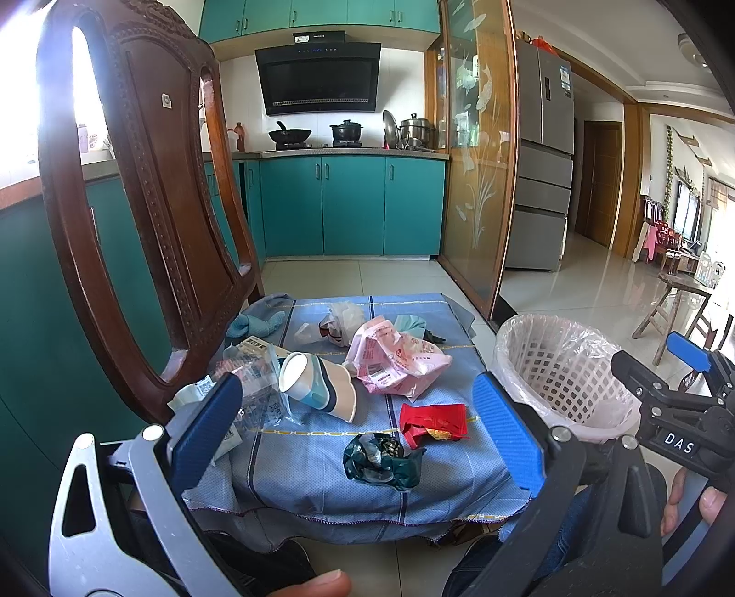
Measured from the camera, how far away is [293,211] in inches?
71.89

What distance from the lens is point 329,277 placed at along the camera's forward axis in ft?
5.774

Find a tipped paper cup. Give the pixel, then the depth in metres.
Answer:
(317,386), 0.308 metres

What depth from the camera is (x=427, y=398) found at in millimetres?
356

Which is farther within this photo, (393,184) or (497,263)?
(393,184)

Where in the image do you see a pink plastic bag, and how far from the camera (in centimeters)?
[395, 361], 33.4 centimeters

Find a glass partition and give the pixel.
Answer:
(478, 184)

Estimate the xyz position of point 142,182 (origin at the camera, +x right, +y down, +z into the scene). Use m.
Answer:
(-0.246, -0.129, 0.235)

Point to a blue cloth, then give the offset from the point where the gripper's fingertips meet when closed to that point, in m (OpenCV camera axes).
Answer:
[322,478], offset (-0.038, 0.163, 0.127)

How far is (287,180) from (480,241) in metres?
1.265

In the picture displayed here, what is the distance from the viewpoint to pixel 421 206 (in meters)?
1.861

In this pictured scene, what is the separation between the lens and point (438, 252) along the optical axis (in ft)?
6.659

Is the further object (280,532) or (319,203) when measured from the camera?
(319,203)

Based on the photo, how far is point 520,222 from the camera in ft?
5.761

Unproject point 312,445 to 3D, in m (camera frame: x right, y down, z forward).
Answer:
(-0.053, 0.177, 0.297)

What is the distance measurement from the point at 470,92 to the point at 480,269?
3.461 feet

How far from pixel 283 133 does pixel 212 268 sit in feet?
5.699

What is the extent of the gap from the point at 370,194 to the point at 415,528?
71.84 inches

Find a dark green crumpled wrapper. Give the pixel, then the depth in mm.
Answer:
(379, 465), 238 mm

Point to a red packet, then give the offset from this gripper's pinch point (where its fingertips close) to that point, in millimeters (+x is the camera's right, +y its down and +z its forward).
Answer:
[433,419], offset (86, 105, 158)

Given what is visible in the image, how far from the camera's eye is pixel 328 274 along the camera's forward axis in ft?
5.873

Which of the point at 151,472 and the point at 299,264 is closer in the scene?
the point at 151,472

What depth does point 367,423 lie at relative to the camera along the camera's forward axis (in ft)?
1.071
